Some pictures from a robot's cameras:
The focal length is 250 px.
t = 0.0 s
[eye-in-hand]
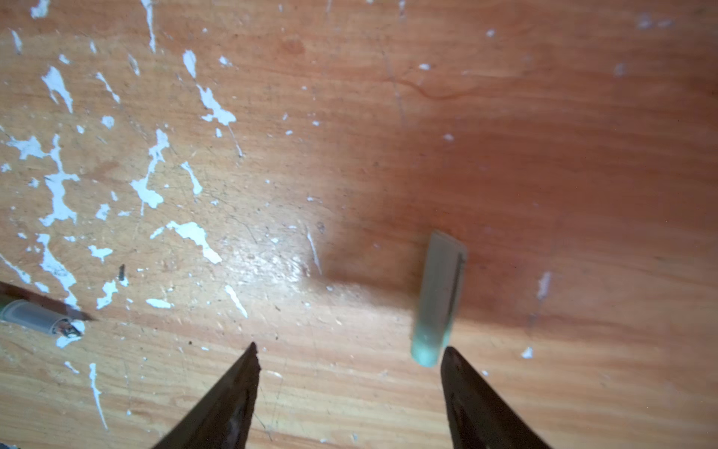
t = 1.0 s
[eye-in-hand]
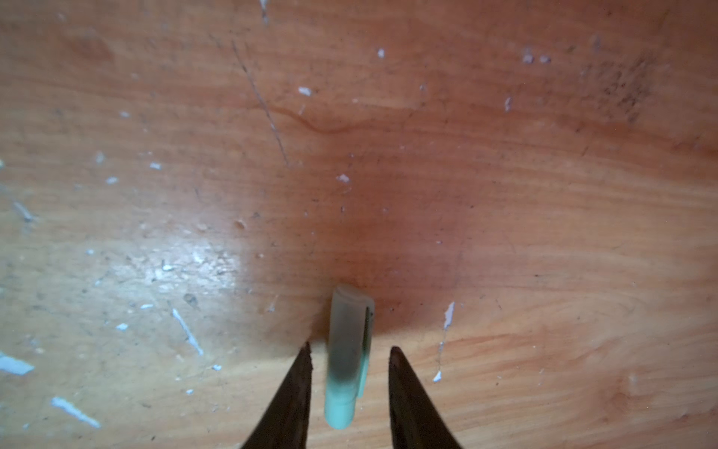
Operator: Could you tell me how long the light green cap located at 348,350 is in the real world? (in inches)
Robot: approximately 2.2 inches
